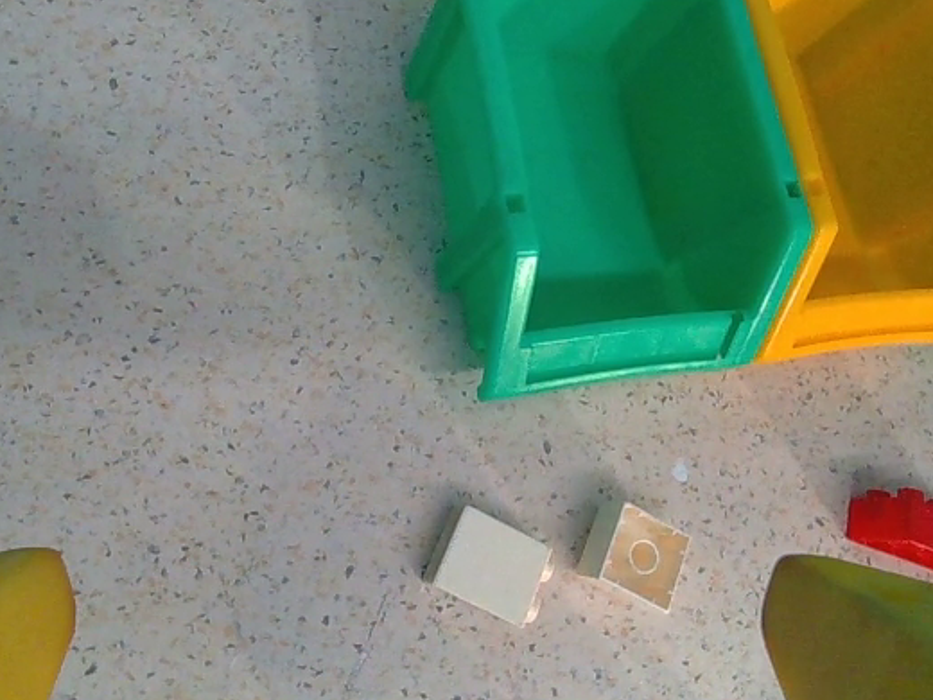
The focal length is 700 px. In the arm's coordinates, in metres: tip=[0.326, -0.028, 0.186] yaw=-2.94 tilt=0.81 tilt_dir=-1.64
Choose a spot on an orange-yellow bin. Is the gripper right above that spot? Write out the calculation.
Orange-yellow bin: pixel (881, 105)
Where the gripper would land: (288, 564)
Gap right in the picture ~ 0.272 m
Gap up in the picture ~ 0.213 m
Picture right, in the arm's axes = (cos(yaw), sin(yaw)) = (cos(-2.94), sin(-2.94)) = (-0.980, -0.200)
Picture up, in the arm's axes = (-sin(yaw), cos(yaw)) = (0.200, -0.980)
Move = gap right * picture right + gap up * picture up = 0.272 * (-0.980, -0.200) + 0.213 * (0.200, -0.980) = (-0.224, -0.263) m
New position = tip + move = (0.326, -0.028) + (-0.224, -0.263) = (0.102, -0.291) m
Length of the move = sqrt((-0.224)**2 + (-0.263)**2) = 0.345 m
Lined up (within 0.02 m)? 0.345 >= 0.02, so no
